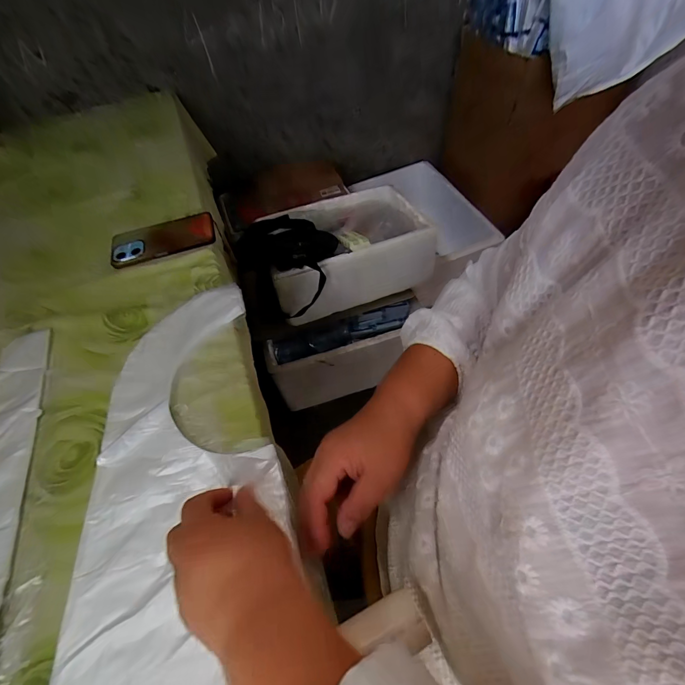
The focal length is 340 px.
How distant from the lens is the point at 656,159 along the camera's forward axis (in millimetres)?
174

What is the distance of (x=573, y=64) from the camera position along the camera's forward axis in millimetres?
880

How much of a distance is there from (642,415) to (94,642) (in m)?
0.421

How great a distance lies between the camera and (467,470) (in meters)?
0.248

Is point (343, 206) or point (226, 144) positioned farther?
point (226, 144)

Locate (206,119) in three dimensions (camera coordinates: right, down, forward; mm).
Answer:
(-384, -631, 961)

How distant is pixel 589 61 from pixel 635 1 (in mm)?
126

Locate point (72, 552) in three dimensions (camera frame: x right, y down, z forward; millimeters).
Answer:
(-256, 198, 321)

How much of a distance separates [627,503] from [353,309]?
2.469 ft

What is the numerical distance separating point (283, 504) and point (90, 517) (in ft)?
0.628

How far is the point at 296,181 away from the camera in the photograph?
1086 millimetres

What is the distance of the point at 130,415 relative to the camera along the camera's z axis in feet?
1.265

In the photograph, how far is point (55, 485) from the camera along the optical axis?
0.358m

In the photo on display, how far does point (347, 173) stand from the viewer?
1339mm

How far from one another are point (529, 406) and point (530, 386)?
1.2 cm

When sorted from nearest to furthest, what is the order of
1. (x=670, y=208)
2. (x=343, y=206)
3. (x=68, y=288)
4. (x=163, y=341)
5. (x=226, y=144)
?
(x=670, y=208), (x=163, y=341), (x=68, y=288), (x=343, y=206), (x=226, y=144)

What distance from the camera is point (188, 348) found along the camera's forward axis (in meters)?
0.437

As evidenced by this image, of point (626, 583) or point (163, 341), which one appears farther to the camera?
point (163, 341)

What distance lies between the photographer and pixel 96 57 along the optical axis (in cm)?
69.6

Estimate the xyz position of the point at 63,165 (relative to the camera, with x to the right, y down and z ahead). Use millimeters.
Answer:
(-551, -348, 670)

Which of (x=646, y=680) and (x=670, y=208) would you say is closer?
(x=646, y=680)

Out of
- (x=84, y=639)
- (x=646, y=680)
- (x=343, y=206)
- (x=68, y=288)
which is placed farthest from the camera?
(x=343, y=206)

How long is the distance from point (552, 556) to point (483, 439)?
73 mm
